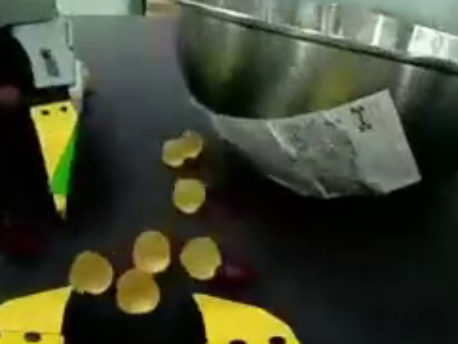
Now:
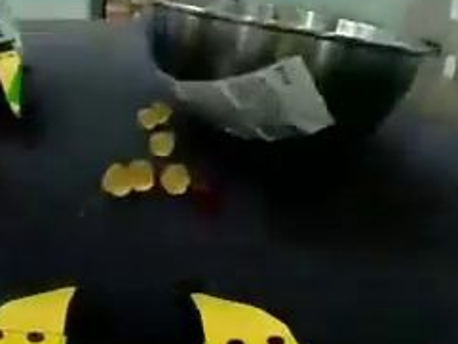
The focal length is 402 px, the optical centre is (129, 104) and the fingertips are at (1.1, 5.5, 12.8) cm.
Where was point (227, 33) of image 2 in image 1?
[281, 50]
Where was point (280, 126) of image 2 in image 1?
[346, 181]
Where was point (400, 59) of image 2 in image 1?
out of view
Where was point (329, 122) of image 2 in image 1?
[413, 178]
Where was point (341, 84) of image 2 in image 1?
[427, 125]
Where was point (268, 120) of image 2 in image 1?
[333, 173]
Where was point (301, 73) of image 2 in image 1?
[387, 115]
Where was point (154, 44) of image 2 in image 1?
[189, 63]
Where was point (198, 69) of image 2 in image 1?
[244, 98]
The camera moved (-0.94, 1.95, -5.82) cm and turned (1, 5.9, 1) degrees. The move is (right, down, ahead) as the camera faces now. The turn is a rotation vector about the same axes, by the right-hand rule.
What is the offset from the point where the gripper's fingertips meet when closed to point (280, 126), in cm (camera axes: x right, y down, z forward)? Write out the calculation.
Same point in image 1: (346, 181)
Lens distortion: too large to triangulate
Estimated depth ≈ 20.5 cm
Right of the camera ≈ 8.1 cm
Down from the camera ≈ 1.2 cm
From the fingertips = (right, down, depth) - fingertips = (8.1, 1.2, 20.5) - (1.1, 5.5, 12.8) = (7.0, -4.3, 7.7) cm
Would the fingertips close on that exact spot? no
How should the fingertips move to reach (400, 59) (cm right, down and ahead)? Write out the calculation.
Same point in image 1: out of view, so can't triangulate
Estimated depth ≈ 17.8 cm
Right of the camera ≈ 14.4 cm
Down from the camera ≈ -2.4 cm
From the fingertips = (right, down, depth) - fingertips = (14.4, -2.4, 17.8) - (1.1, 5.5, 12.8) = (13.3, -7.9, 5.0) cm
Would the fingertips close on that exact spot? no
